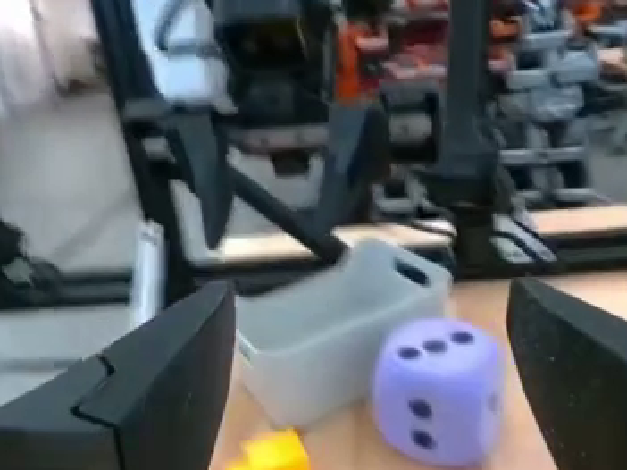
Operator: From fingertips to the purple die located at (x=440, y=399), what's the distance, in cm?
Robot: 31.6cm
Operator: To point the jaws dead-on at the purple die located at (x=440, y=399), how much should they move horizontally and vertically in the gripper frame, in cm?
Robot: 7.6cm to the right; 20.8cm down
